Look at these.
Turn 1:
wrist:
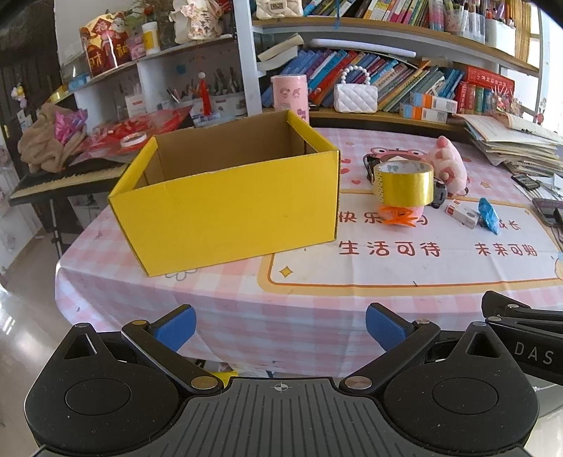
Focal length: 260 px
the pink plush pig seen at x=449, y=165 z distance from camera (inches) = 14.6
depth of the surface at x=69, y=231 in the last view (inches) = 55.4
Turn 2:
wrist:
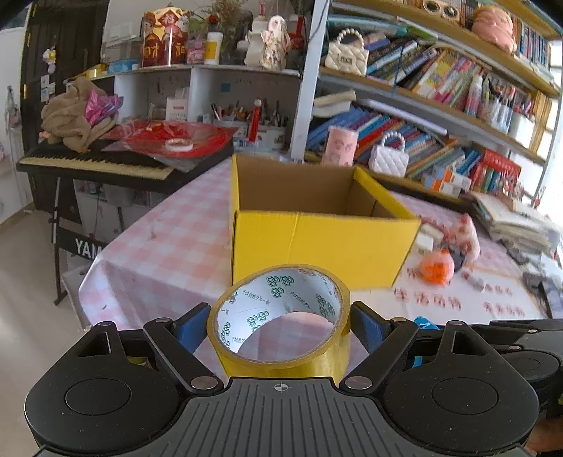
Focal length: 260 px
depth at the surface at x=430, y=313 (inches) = 13.7
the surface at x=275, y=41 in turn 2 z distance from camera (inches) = 24.1
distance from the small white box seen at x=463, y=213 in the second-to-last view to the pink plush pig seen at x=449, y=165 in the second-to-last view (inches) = 3.7
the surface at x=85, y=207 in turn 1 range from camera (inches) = 45.3
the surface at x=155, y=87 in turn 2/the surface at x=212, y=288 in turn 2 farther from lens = surface at x=155, y=87 in turn 2
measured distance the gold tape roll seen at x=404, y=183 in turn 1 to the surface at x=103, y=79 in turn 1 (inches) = 51.9
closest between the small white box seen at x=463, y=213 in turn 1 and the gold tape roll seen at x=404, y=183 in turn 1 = gold tape roll
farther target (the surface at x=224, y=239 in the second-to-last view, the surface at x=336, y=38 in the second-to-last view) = surface at x=336, y=38 in the second-to-last view
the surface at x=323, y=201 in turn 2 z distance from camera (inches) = 20.3
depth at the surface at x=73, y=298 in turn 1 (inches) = 14.7
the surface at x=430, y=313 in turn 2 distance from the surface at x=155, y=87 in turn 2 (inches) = 54.6
